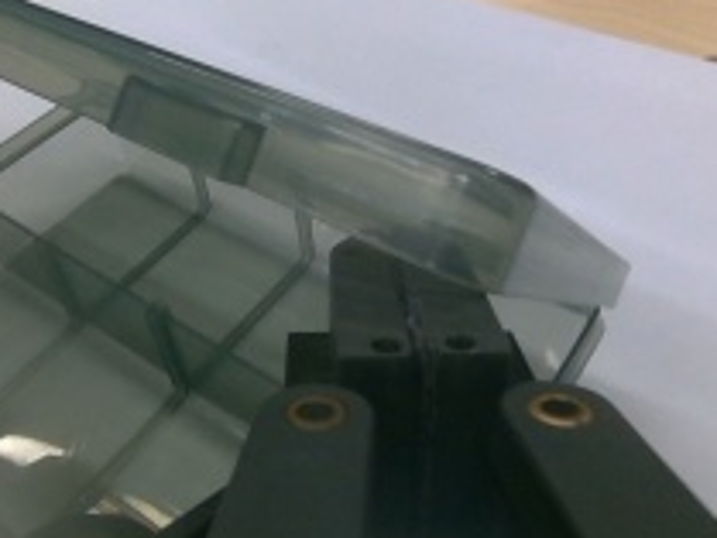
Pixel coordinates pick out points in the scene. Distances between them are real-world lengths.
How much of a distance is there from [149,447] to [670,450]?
0.147 meters

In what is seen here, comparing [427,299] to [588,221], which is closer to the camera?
[427,299]

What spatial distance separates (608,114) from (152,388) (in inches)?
8.36

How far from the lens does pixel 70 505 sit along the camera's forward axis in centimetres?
20.4

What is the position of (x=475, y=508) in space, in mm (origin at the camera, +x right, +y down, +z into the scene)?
(13, 26, 82)

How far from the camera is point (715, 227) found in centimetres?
26.6

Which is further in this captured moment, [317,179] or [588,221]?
[588,221]

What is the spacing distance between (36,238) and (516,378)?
18.2 centimetres

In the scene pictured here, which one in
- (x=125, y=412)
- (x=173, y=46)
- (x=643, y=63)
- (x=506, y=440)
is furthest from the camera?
(x=173, y=46)

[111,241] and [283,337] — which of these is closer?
[283,337]

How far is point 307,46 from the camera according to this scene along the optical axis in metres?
0.356

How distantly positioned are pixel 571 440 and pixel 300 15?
0.343 meters

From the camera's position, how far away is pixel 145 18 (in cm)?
38.1

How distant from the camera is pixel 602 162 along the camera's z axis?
0.957 ft

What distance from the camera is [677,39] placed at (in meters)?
0.388

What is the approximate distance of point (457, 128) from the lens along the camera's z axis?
0.309 m

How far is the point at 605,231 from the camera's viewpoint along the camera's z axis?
0.878ft

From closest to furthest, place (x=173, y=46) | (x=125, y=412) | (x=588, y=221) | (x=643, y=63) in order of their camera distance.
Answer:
1. (x=125, y=412)
2. (x=588, y=221)
3. (x=643, y=63)
4. (x=173, y=46)

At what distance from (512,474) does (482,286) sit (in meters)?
0.026

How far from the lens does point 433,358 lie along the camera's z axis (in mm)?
78

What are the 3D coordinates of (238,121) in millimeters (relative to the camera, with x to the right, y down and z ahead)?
(-15, -18, 90)

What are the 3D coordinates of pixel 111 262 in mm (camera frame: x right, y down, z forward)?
(-89, -3, 265)

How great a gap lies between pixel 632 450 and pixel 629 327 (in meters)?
0.185
